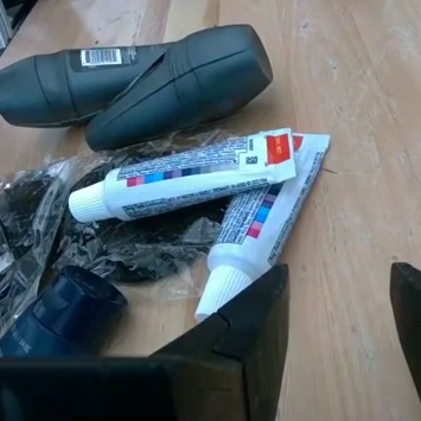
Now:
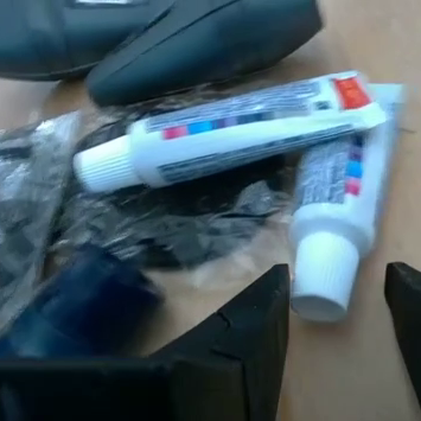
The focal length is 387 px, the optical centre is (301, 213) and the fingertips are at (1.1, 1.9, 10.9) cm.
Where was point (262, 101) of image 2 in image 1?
[205, 156]
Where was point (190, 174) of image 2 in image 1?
[147, 213]
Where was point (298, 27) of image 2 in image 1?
[245, 87]
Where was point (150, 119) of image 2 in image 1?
[122, 168]
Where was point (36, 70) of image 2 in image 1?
[49, 120]
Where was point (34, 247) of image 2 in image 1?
[39, 266]
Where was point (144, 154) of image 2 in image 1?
[113, 197]
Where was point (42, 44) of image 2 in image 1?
[53, 100]
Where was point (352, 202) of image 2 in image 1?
[250, 242]
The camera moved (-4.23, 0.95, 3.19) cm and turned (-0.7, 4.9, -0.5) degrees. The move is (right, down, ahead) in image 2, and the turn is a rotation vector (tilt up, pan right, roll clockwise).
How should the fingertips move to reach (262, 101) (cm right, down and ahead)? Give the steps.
In image 1: (205, 156)
Lens distortion: small
Corrected for the turn = (205, 156) rotated by (0.7, -4.9, 0.5) degrees = (169, 149)
Shift in x = 169 - 262 = -93 px
Pixels from centre = 169 - 301 = -132 px
Depth = (focal length * move right - pixels from centre * move ahead) / shift = (387 * (-4.23) - (-132) * 3.19) / (-93) = (-1637.01 - (-421.08)) / (-93) = -1215.93 / (-93) = 13.1 cm
Right of the camera = (x - centre x) * depth / focal length = (262 - 301) * 13.1 / 387 = -1.3 cm
Down from the camera = (y - centre y) * depth / focal length = (101 - 213) * 13.1 / 387 = -3.8 cm
Offset = (right, down, depth) - fingertips = (-1.3, -3.8, 13.1) - (1.1, 1.9, 10.9) = (-2.4, -5.7, 2.2) cm
Between the fingers? no
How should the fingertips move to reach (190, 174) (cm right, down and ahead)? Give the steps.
In image 1: (147, 213)
Lens distortion: small
Corrected for the turn = (147, 213) rotated by (0.7, -4.9, 0.5) degrees = (107, 207)
Shift in x = 107 - 190 = -83 px
Pixels from centre = 107 - 301 = -194 px
Depth = (focal length * move right - pixels from centre * move ahead) / shift = (387 * (-4.23) - (-194) * 3.19) / (-83) = (-1637.01 - (-618.86)) / (-83) = -1018.15 / (-83) = 12.3 cm
Right of the camera = (x - centre x) * depth / focal length = (190 - 301) * 12.3 / 387 = -3.5 cm
Down from the camera = (y - centre y) * depth / focal length = (174 - 213) * 12.3 / 387 = -1.2 cm
Offset = (right, down, depth) - fingertips = (-3.5, -1.2, 12.3) - (1.1, 1.9, 10.9) = (-4.6, -3.1, 1.4) cm
Between the fingers? no
